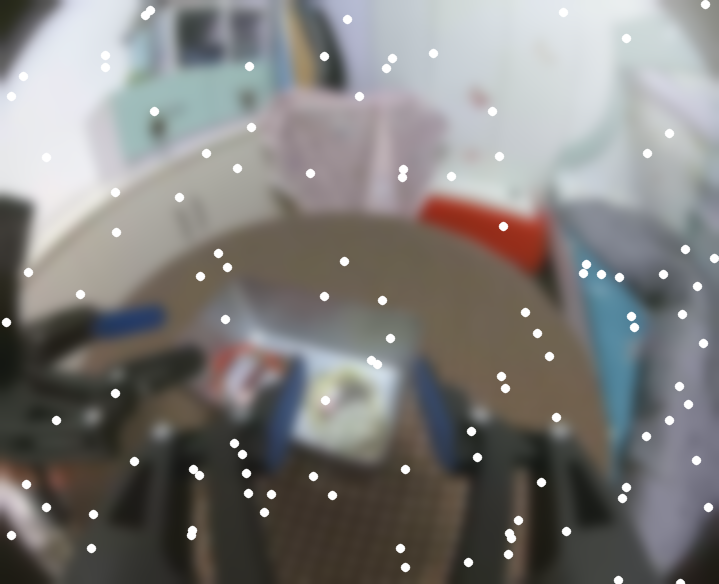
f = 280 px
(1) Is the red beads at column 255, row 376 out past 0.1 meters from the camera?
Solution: Yes.
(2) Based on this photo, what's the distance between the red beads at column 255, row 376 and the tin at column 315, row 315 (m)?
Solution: 0.075
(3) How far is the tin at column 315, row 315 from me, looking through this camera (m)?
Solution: 0.198
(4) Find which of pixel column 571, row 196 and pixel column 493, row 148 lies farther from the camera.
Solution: pixel column 493, row 148
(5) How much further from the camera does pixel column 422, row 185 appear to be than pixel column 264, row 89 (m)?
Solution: 0.344
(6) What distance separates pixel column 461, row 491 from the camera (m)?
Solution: 0.141
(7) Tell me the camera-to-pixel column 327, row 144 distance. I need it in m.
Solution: 0.902
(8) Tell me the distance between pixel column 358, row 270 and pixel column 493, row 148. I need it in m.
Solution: 1.430
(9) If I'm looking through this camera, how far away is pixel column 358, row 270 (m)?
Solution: 0.307
